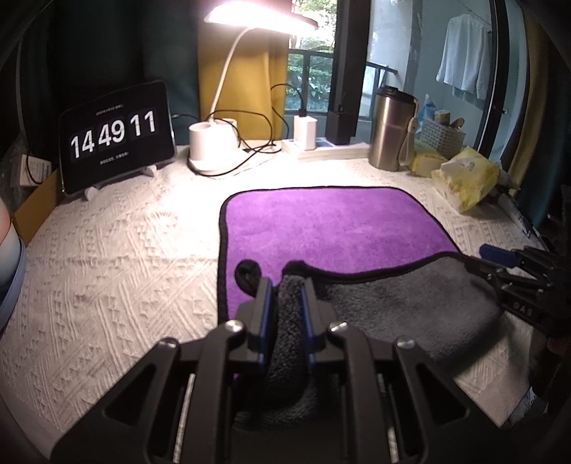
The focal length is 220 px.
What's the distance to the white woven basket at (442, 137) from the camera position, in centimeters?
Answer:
Maybe 39.3 cm.
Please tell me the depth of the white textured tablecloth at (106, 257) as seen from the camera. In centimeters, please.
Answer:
Around 19.3 cm.
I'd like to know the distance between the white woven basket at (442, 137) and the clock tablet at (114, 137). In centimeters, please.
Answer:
They're about 71.3 cm apart.
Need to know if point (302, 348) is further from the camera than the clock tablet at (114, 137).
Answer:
no
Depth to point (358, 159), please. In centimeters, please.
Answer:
Point (358, 159) sits about 43.4 cm away.
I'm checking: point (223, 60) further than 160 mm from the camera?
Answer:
yes
